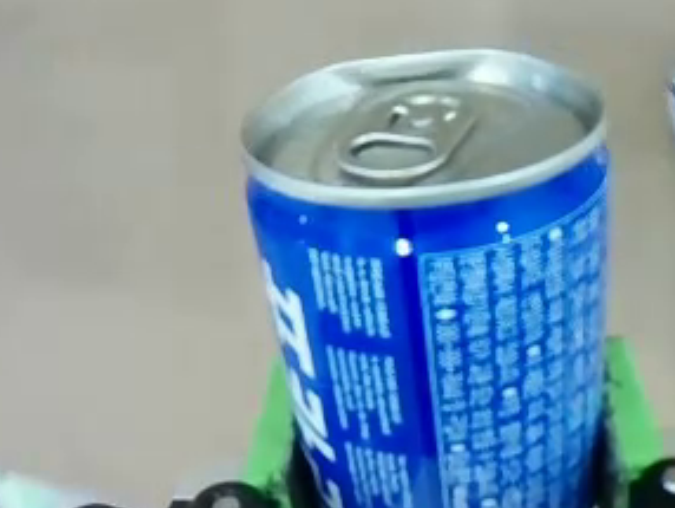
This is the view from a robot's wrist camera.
Measure how far the spot at pixel (161, 176) and the spot at pixel (326, 5) are from each other.
1: 3.2cm
2: 11.6cm
3: 6.1cm

2: 11.6cm

For this photo, is the spot at pixel (322, 131) or the spot at pixel (161, 176) closer to the camera?
1: the spot at pixel (161, 176)
2: the spot at pixel (322, 131)

2: the spot at pixel (322, 131)

ok so the spot at pixel (374, 187) and the spot at pixel (55, 90), which one is further away from the camera in this shot
1: the spot at pixel (374, 187)
2: the spot at pixel (55, 90)

2: the spot at pixel (55, 90)

